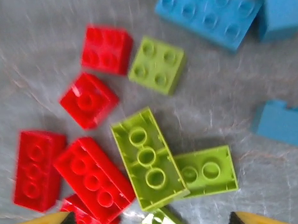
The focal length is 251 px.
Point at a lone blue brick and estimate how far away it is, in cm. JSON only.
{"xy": [286, 124], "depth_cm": 14.6}
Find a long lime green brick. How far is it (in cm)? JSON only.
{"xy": [147, 158], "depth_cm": 17.5}
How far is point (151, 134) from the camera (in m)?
0.181
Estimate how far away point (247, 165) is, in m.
0.183
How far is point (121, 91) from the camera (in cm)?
20.4
